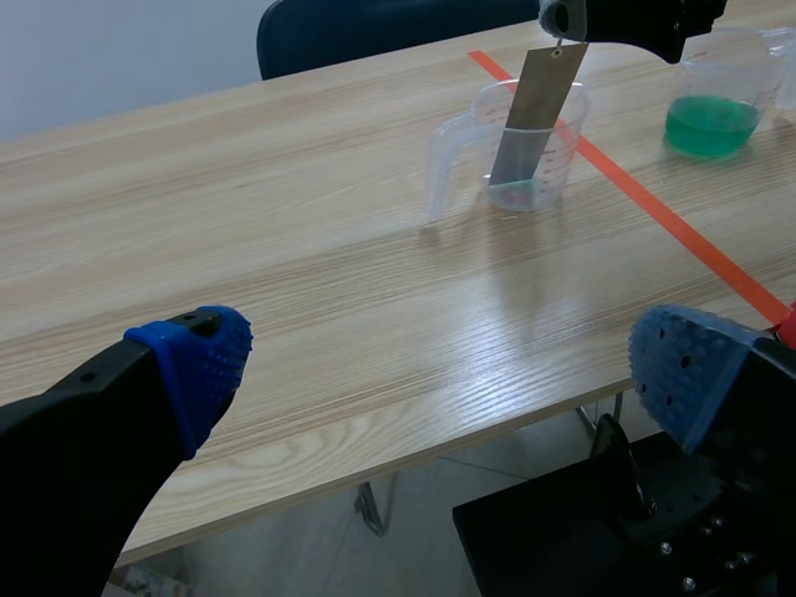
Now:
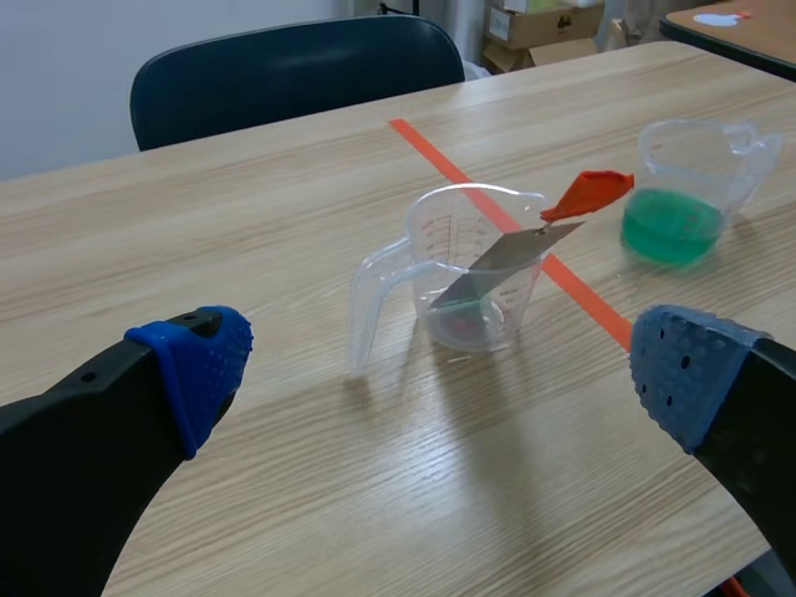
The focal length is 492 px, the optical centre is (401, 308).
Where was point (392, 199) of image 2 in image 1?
[466, 111]
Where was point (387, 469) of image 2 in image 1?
[448, 280]
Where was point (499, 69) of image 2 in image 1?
hidden
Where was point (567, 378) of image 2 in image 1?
[596, 232]
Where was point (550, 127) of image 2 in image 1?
[616, 53]
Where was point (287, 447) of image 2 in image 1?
[377, 265]
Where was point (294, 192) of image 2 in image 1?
[386, 107]
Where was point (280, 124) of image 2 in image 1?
[375, 58]
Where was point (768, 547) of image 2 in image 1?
hidden
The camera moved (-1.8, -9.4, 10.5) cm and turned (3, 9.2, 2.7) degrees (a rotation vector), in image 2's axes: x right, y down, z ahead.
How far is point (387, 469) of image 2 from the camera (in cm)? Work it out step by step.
Same point in image 1: (448, 280)
Lens distortion: small
Corrected for the turn = (448, 280) rotated by (-3, -9.2, -2.7) degrees = (368, 306)
Shift in y = 306 - 469 = -163 px
Pixels from centre = 306 - 308 = -2 px
Depth = (focal length * move down - pixels from centre * move ahead) / shift = (492 * (-9.4) - (-2) * 10.5) / (-163) = (-4624.8 - (-21)) / (-163) = -4603.8 / (-163) = 28.2 cm
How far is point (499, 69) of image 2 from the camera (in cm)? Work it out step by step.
Same point in image 1: hidden, so can't triangulate
Estimated depth ≈ 243.8 cm
